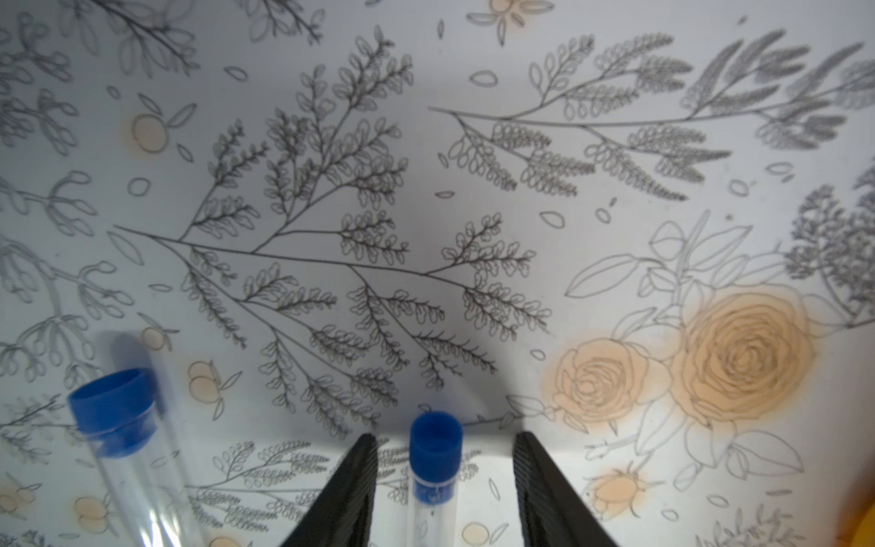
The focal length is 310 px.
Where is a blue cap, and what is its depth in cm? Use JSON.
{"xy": [435, 430], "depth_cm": 8.9}
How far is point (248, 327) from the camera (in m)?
0.091
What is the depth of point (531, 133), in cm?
7.8
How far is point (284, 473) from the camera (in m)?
0.102
